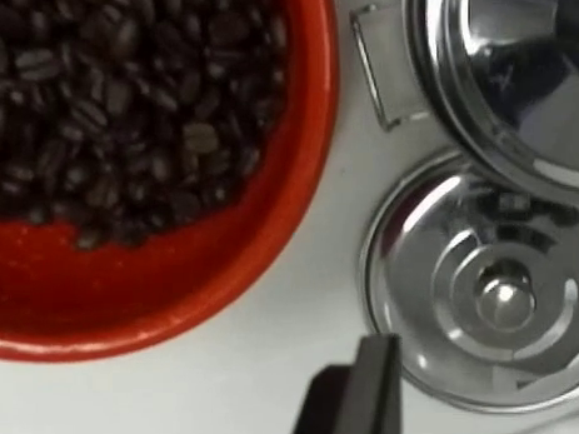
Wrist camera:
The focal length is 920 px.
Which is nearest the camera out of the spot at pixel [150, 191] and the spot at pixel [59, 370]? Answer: spot at pixel [150, 191]
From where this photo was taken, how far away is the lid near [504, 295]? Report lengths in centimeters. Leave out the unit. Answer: 27
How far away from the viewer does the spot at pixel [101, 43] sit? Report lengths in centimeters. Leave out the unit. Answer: 27
